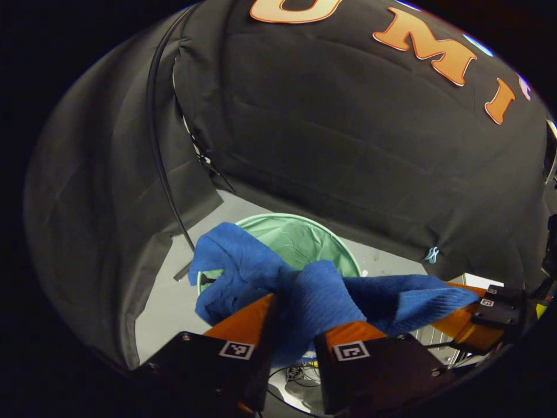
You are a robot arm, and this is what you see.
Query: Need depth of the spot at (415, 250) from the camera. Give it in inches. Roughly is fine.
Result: 37in
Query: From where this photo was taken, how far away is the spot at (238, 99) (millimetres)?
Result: 567mm
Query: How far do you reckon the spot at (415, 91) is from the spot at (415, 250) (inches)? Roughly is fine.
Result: 42in
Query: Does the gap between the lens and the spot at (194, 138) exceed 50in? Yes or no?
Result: no
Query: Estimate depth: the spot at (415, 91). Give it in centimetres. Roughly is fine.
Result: 33cm
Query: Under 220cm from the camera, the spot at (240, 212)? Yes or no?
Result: yes
